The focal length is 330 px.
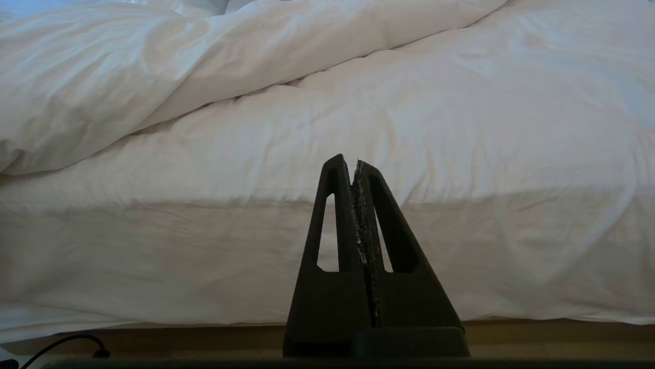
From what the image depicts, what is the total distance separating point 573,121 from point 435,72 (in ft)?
0.608

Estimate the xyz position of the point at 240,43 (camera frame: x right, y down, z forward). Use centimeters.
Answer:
(-10.6, -17.4, 40.2)

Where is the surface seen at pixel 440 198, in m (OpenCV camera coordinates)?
(0.119, 0.011, 0.351)

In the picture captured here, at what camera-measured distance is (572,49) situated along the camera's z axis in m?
0.531

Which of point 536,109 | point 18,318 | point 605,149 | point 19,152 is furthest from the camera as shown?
point 18,318

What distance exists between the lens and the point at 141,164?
1.206 ft

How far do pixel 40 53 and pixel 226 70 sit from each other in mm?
180

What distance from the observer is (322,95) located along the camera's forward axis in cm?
43.5

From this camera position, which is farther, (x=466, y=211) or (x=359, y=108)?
(x=359, y=108)

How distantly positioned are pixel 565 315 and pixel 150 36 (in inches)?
24.89

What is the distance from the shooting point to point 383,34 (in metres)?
0.516

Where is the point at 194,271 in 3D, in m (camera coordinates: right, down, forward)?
(-0.166, 0.104, 0.413)

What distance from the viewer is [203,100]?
15.47 inches

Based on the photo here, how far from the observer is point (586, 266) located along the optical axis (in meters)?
0.396

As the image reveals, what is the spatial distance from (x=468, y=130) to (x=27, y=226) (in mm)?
520

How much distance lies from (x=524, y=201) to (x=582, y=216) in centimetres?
7.3

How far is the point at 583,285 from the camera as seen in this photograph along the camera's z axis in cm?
41.1

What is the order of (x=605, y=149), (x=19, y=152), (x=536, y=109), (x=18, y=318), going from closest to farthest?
1. (x=19, y=152)
2. (x=605, y=149)
3. (x=536, y=109)
4. (x=18, y=318)

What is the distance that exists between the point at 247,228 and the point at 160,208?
0.097 meters

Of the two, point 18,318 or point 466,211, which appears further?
point 18,318

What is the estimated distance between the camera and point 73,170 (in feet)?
1.196

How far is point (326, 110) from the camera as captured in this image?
16.15 inches

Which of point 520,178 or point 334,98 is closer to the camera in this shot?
point 520,178
